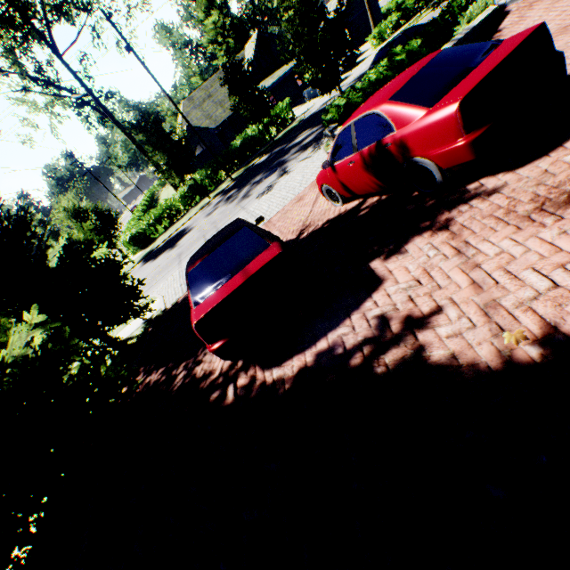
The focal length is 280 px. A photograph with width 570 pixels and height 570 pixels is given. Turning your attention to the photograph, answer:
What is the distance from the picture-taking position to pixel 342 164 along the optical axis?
19.0 ft

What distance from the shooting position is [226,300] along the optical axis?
3748 millimetres

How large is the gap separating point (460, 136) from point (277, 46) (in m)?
38.1

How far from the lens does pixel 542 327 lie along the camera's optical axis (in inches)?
85.1

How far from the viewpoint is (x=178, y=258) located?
1631cm

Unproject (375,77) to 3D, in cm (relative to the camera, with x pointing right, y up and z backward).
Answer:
(354, 814, -1116)

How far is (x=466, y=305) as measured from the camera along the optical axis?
8.98 feet

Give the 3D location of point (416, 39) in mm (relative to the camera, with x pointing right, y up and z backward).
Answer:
(5524, 10318, -11984)

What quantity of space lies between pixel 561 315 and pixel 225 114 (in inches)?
1480

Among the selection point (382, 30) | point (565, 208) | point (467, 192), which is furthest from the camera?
point (382, 30)

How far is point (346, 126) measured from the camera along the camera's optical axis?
5.23m

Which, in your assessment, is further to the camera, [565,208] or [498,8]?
[498,8]

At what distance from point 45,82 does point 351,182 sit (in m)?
29.4

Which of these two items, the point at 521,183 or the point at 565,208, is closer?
the point at 565,208

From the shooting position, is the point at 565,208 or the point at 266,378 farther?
the point at 266,378

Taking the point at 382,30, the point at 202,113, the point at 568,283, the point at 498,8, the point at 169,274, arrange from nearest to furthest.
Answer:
the point at 568,283, the point at 498,8, the point at 169,274, the point at 382,30, the point at 202,113

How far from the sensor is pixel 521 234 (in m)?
2.85

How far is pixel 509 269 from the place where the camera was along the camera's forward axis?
8.78 ft

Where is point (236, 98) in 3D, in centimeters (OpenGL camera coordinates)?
(-345, 1328, -2028)

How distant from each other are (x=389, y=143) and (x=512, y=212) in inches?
80.3

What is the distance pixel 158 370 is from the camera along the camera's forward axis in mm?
6934

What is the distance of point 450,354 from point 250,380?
8.62 feet

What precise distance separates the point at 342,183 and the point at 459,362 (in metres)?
4.79
